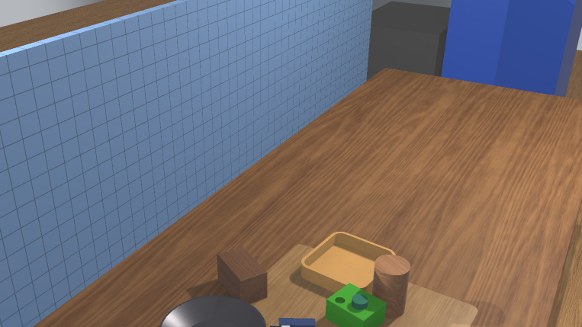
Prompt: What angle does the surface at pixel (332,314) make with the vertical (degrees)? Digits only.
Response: 0

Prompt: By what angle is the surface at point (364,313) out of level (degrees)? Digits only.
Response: 2

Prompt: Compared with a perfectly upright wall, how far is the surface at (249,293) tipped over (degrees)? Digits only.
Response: 0

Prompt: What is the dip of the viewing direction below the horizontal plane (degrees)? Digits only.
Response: 27

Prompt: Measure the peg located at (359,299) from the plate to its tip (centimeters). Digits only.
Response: 1

